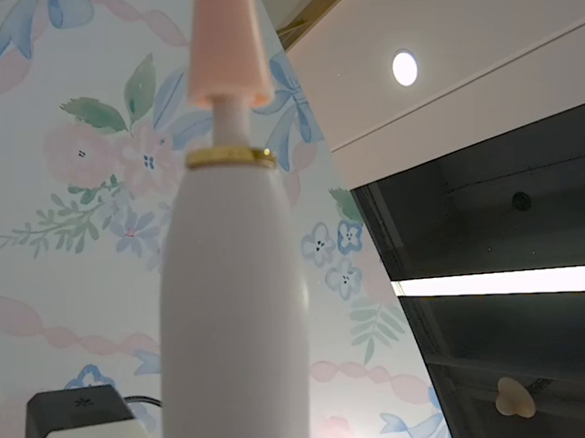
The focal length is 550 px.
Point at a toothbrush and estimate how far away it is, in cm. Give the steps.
Pixel: (232, 303)
Endpoints: (165, 258), (296, 256)
Size in pixels = sqrt((296 - 165)^2 + (258 - 256)^2) = 131 px
Actual size: about 1.8 cm
Distance = focal length * actual size / size in pixels = 550 * 1.8 / 131 = 7.6 cm
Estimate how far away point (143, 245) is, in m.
0.741
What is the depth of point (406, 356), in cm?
86.7
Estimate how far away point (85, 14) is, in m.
0.730
